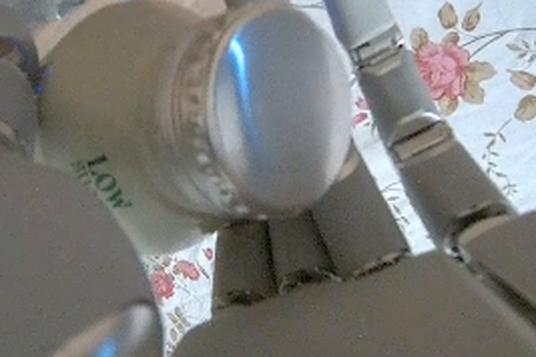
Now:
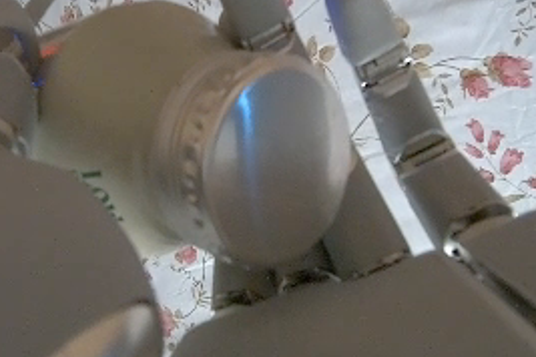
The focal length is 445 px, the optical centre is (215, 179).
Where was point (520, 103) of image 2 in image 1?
hidden
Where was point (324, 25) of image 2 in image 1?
hidden
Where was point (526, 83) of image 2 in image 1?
hidden
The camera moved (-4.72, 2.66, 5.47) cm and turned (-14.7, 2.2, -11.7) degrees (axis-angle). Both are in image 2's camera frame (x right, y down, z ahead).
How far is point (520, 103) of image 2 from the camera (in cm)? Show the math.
Same point in image 1: hidden, so can't triangulate
Depth ≈ 43.4 cm
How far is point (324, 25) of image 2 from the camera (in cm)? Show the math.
Same point in image 1: hidden, so can't triangulate
Depth ≈ 50.6 cm
